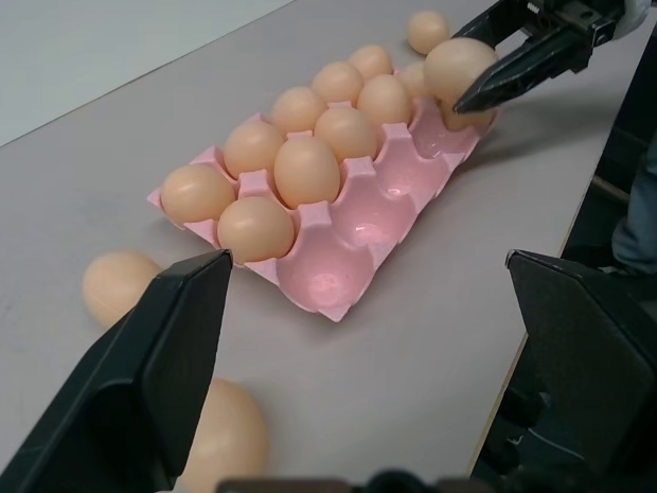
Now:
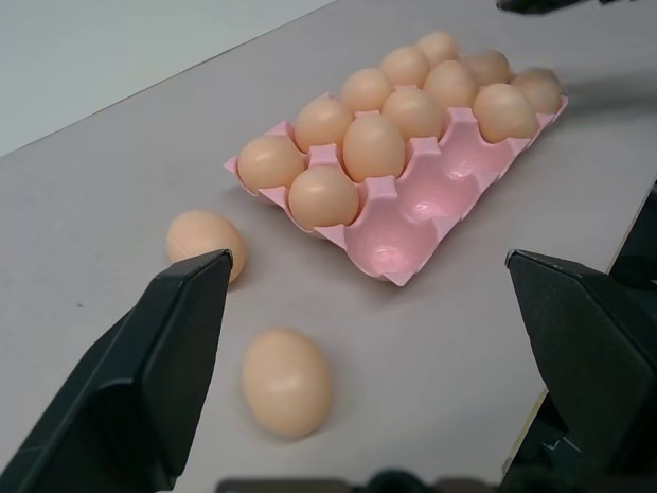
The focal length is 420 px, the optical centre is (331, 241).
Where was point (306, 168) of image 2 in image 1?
[236, 197]
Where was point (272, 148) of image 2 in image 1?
[199, 178]
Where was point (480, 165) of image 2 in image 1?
[416, 184]
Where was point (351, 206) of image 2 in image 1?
[284, 235]
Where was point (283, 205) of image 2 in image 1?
[211, 240]
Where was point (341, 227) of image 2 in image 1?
[273, 261]
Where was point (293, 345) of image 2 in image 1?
[222, 398]
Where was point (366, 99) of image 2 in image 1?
[297, 119]
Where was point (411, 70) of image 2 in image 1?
[344, 86]
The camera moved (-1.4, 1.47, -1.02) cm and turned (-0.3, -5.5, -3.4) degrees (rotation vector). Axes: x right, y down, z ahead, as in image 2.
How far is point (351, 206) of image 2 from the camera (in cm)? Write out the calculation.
Match in image 1: (284, 235)
Lens distortion: small
Without the rotation = (284, 235) rotated by (0.3, 5.5, 3.4) degrees = (325, 231)
Parallax in x = 325 - 351 = -26 px
Pixels from centre = 325 - 331 = -6 px
Depth = (focal length · move right - pixels from centre · move ahead) / parallax = (420 · (-1.4) - (-6) · (-1.02)) / (-26) = (-588 - 6.12) / (-26) = -594.12 / (-26) = 22.9 cm
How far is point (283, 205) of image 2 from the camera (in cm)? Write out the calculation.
Match in image 1: (211, 240)
Lens distortion: small
Without the rotation = (211, 240) rotated by (0.3, 5.5, 3.4) degrees = (254, 232)
Parallax in x = 254 - 283 = -29 px
Pixels from centre = 254 - 331 = -77 px
Depth = (focal length · move right - pixels from centre · move ahead) / parallax = (420 · (-1.4) - (-77) · (-1.02)) / (-29) = (-588 - 78.54) / (-29) = -666.54 / (-29) = 23.0 cm
